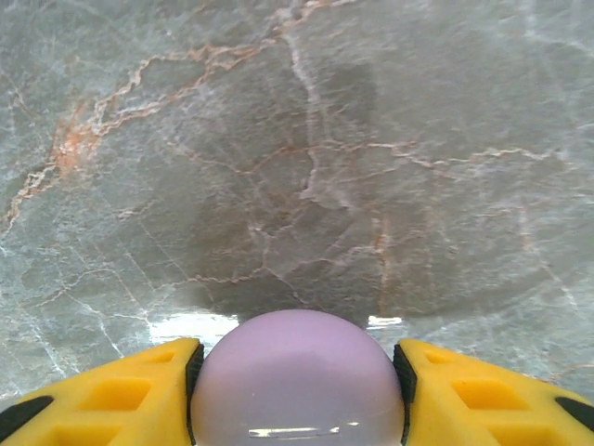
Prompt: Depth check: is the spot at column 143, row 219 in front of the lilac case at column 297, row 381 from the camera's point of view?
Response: No.

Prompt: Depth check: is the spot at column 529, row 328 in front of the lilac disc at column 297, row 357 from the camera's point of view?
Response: No.

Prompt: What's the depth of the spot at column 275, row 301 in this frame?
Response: Around 10.6 cm.

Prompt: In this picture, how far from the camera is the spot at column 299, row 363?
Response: Around 7.3 cm.

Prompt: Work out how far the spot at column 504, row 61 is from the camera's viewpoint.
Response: Around 8.5 cm.

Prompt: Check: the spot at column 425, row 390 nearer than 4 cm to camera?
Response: No.

